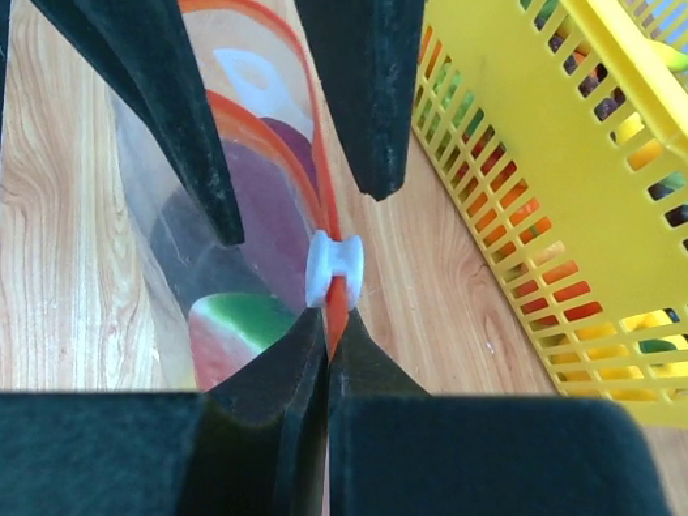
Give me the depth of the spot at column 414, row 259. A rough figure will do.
42 centimetres.

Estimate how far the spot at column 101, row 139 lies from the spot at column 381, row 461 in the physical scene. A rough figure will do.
43 centimetres.

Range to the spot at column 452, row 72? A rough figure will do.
36 centimetres.

